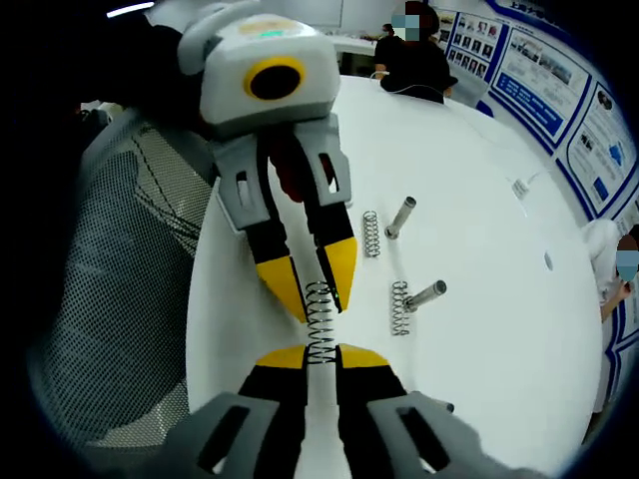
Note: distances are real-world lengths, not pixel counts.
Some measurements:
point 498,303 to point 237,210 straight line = 0.301 m
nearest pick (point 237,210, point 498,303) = point 237,210
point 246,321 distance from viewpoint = 0.174 m
